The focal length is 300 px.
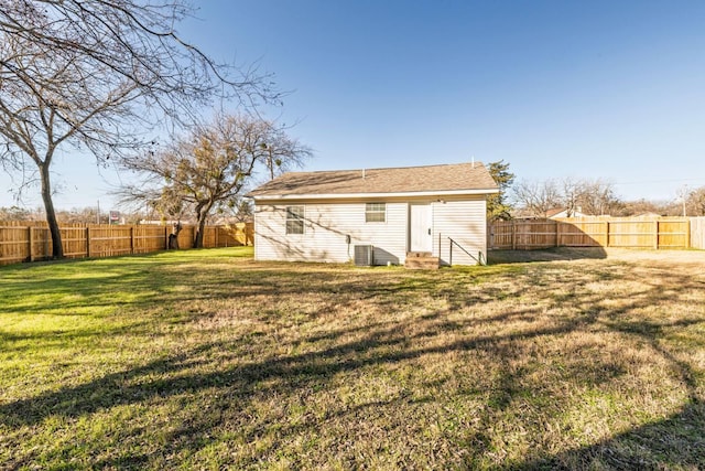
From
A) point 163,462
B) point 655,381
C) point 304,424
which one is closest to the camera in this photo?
point 163,462

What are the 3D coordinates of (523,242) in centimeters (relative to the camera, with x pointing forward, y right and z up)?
(1712, 978, -38)

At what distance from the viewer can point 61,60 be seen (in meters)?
3.15

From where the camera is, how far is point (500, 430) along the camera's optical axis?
6.40ft

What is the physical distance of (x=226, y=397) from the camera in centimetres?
236

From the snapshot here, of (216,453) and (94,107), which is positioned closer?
(216,453)

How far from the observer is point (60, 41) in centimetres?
263

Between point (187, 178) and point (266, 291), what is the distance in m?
15.0

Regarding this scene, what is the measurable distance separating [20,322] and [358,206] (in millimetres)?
8638

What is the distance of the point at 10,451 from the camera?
1.76 m

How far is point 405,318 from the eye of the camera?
4.42 metres

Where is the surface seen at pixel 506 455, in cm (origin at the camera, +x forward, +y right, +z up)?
(174, 89, -127)

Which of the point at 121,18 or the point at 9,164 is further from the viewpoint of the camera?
the point at 9,164

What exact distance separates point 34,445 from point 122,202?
19770 millimetres

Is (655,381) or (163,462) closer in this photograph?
(163,462)

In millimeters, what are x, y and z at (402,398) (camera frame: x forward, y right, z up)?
(2336, 390, -1269)

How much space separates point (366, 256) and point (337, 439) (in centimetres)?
866

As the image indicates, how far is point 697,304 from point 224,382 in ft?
23.6

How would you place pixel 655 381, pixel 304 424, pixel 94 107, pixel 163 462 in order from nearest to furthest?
pixel 163 462 < pixel 304 424 < pixel 655 381 < pixel 94 107

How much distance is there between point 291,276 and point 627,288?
24.9 feet

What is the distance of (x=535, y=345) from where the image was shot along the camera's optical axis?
337 centimetres

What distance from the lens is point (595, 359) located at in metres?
3.02

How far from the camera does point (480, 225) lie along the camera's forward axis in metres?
9.93
